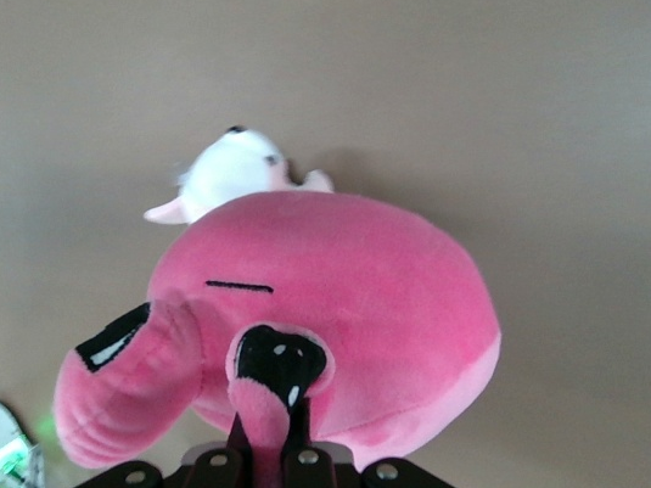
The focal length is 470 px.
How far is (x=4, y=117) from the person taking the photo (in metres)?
0.73

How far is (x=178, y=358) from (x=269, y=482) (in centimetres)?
6.3

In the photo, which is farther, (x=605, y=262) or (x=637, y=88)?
(x=605, y=262)

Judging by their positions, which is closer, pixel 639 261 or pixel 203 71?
pixel 639 261

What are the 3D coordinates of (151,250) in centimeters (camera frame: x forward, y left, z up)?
(67.1, 25.2, -0.9)

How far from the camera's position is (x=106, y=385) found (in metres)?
0.15

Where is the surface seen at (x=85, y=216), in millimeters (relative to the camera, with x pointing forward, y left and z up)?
(707, 369, 43)

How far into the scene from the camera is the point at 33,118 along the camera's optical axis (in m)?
0.71

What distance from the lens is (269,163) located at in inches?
17.13

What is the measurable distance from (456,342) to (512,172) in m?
0.35

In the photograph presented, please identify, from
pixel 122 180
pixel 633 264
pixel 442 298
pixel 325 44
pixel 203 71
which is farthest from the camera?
pixel 122 180

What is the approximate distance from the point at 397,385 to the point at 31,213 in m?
0.78

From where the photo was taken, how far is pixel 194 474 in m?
0.11

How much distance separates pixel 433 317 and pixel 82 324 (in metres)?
0.74

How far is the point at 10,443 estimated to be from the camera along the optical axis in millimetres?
839

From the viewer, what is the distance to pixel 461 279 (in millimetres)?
190

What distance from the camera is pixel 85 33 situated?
0.64 m

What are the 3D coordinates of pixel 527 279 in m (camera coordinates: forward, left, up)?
(0.492, -0.208, -0.037)

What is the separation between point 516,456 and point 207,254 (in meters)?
0.49

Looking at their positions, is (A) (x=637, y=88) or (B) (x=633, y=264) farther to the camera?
(B) (x=633, y=264)

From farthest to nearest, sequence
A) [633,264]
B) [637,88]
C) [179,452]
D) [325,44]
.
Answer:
[179,452]
[325,44]
[633,264]
[637,88]

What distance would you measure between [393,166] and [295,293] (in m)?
0.37

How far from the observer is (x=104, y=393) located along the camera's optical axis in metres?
0.15
